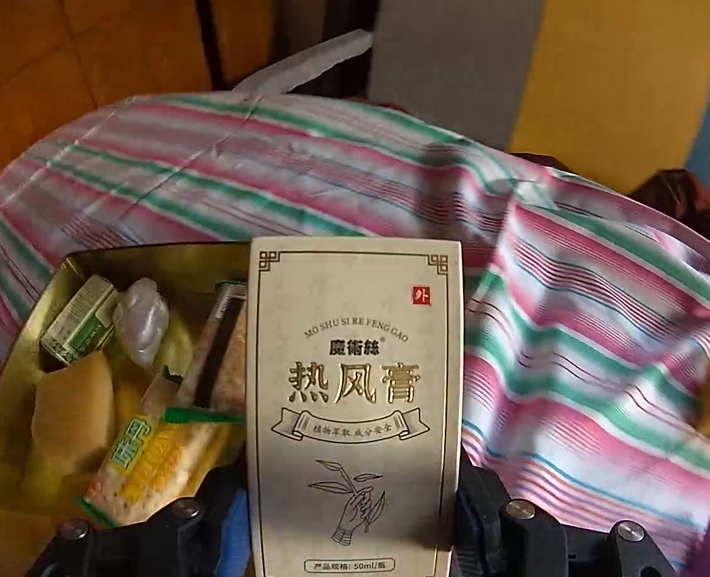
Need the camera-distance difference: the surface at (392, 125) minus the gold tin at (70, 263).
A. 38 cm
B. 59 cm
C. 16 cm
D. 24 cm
C
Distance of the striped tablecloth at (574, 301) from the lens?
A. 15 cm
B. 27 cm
B
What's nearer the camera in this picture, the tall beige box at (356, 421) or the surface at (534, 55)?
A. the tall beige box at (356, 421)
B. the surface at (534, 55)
A
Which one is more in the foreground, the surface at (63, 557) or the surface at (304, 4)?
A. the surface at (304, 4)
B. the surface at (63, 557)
B
